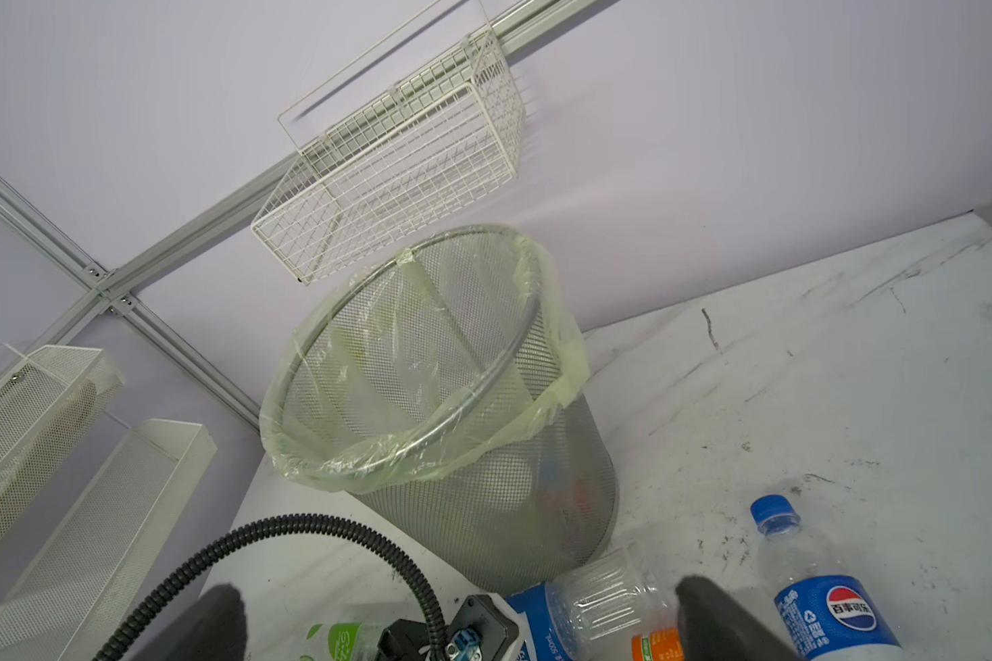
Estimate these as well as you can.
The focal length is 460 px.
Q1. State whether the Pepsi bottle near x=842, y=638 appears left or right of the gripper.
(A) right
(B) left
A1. (A) right

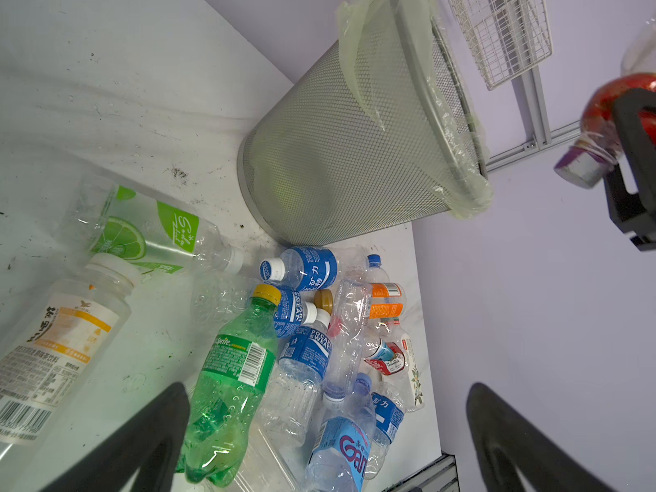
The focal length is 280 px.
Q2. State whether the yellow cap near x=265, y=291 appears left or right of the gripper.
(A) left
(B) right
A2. (A) left

